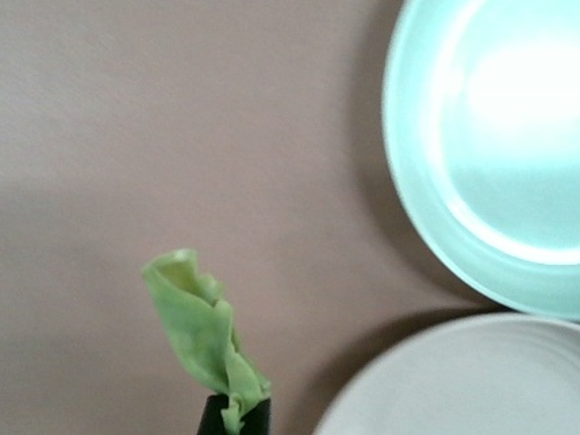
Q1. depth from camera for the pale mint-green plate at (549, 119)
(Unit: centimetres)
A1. 25.0 cm

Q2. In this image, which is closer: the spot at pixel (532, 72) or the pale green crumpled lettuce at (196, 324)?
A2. the pale green crumpled lettuce at (196, 324)

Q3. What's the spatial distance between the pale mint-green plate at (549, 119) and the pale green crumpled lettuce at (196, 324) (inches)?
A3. 7.7 in

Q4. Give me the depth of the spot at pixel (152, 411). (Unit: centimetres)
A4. 26.6 cm

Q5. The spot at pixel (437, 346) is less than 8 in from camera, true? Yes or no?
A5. no

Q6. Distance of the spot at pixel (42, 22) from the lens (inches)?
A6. 9.3 in

